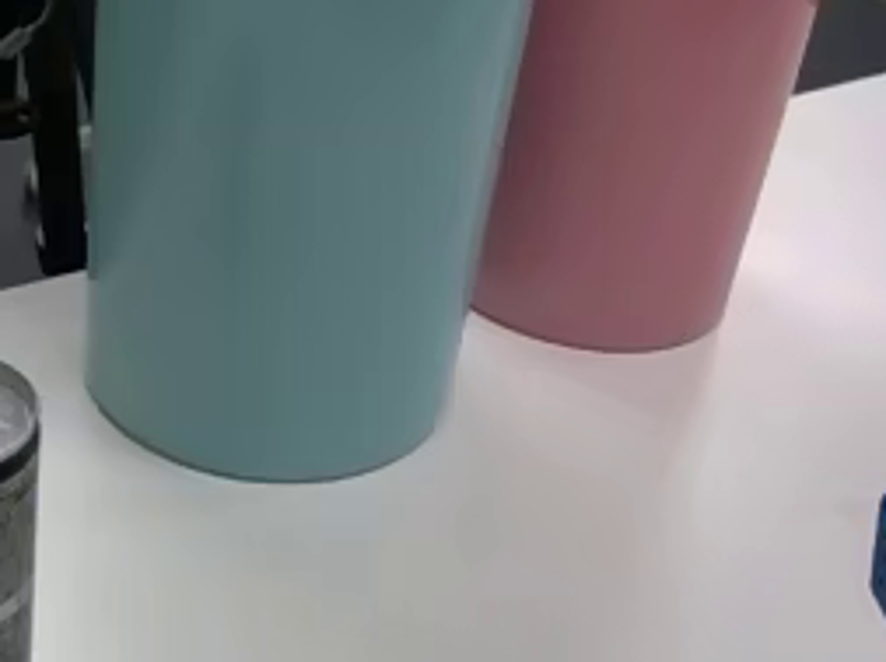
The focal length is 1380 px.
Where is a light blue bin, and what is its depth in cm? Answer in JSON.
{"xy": [306, 82], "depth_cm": 42.9}
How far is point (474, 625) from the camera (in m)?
0.445
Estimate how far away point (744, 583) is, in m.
0.480
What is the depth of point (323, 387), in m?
0.486
